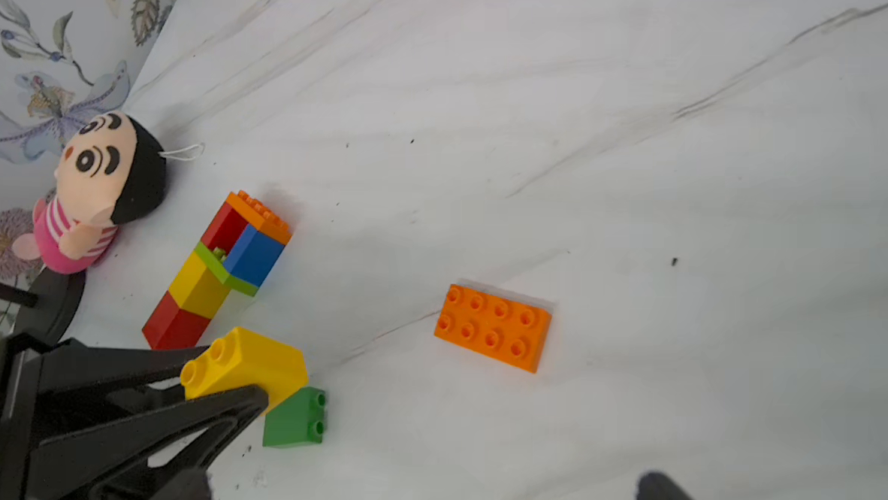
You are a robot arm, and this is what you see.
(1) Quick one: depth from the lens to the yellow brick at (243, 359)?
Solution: 19.2 cm
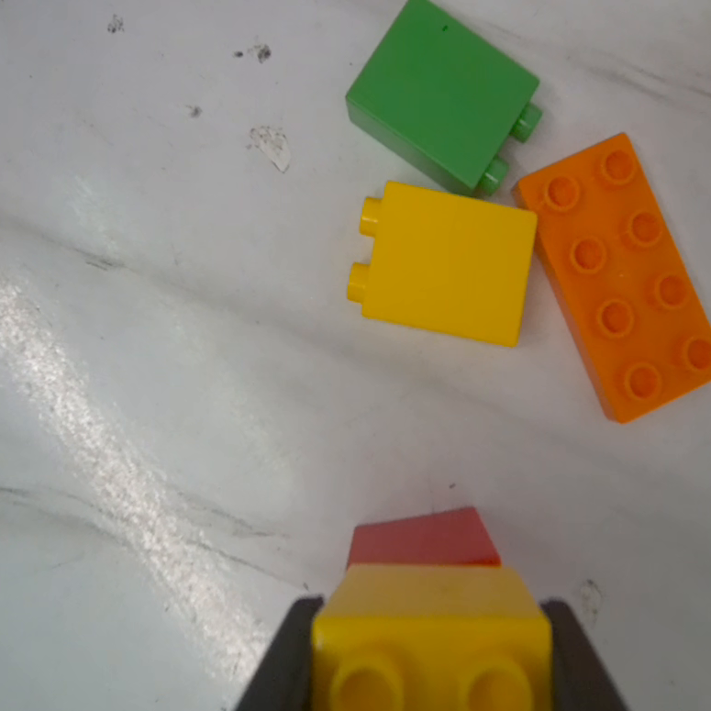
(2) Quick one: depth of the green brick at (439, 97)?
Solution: 15.1 cm
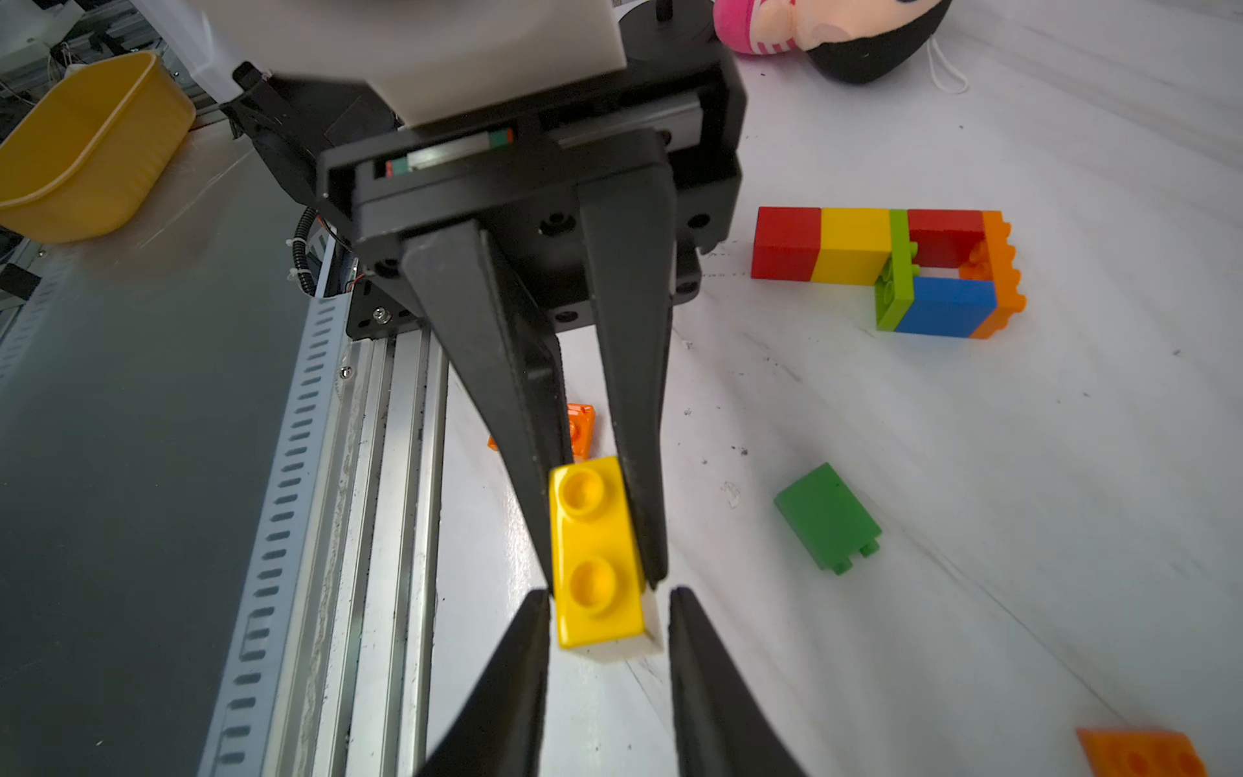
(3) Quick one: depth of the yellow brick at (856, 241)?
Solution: 25.9 cm
